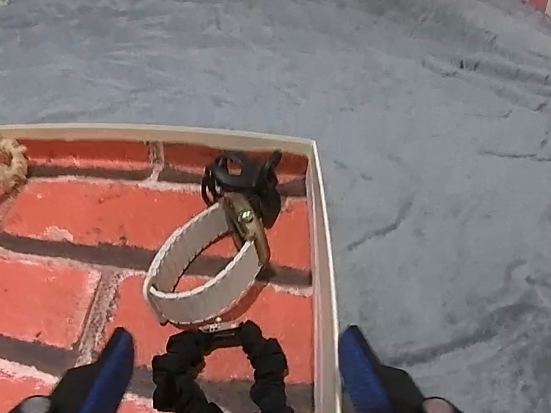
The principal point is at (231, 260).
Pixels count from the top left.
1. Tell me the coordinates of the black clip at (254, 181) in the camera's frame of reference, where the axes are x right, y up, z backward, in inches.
(0.5, 1.4, -9.1)
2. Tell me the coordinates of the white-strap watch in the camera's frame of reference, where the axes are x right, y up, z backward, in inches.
(0.0, 0.5, -8.0)
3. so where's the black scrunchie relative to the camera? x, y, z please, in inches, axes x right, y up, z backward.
(-1.0, -2.7, -6.1)
